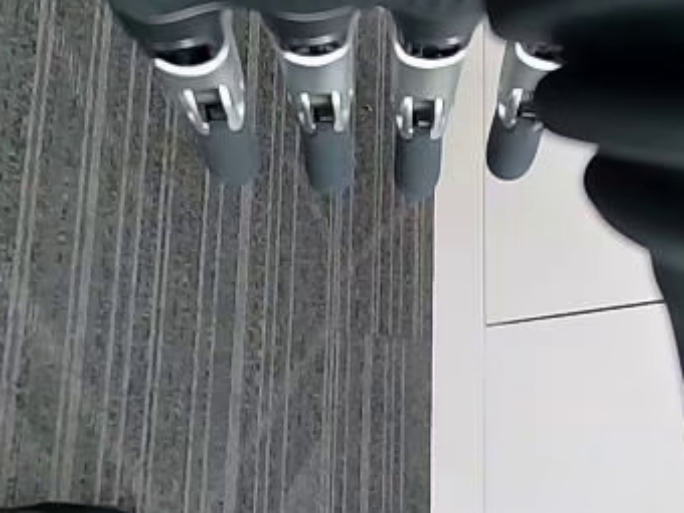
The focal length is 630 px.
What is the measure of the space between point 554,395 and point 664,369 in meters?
0.125

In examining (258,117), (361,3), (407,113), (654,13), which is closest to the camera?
(654,13)

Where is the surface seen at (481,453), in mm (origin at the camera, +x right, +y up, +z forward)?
(157, -224, 676)

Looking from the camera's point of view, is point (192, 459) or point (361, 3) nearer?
point (361, 3)

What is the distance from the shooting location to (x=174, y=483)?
0.574 meters

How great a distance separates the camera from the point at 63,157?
58.6 cm

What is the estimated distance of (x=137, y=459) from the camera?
563 millimetres

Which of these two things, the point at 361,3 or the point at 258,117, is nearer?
the point at 361,3

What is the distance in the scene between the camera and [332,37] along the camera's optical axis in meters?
0.139

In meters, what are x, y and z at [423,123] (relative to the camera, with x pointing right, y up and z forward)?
(0.021, 0.033, 0.159)

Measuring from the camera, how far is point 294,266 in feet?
2.235

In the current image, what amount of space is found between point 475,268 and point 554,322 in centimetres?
14.3

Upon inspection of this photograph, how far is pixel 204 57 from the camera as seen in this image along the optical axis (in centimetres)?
13.1

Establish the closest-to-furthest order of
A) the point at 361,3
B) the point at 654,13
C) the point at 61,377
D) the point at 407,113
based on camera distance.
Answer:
the point at 654,13
the point at 361,3
the point at 407,113
the point at 61,377

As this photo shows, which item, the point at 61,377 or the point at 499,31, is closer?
the point at 499,31

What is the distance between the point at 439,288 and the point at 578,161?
0.241m

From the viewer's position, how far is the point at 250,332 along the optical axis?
2.100 feet

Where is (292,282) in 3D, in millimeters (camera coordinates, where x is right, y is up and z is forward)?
(-51, -30, 676)

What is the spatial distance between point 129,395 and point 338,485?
236 millimetres

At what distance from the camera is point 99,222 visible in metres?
0.589

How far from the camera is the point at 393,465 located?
0.696 meters

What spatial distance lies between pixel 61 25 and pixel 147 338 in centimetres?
28.6

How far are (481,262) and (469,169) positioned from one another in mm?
126
